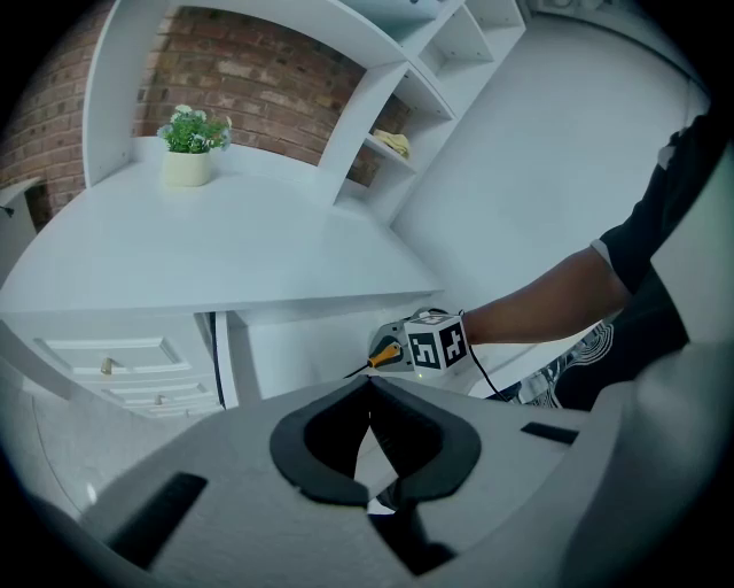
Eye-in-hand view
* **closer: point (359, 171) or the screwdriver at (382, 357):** the screwdriver at (382, 357)
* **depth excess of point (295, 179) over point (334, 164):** 0.079 m
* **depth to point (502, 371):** 0.634 m
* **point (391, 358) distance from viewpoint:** 0.334 m
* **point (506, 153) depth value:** 0.553 m
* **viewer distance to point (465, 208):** 0.757 m
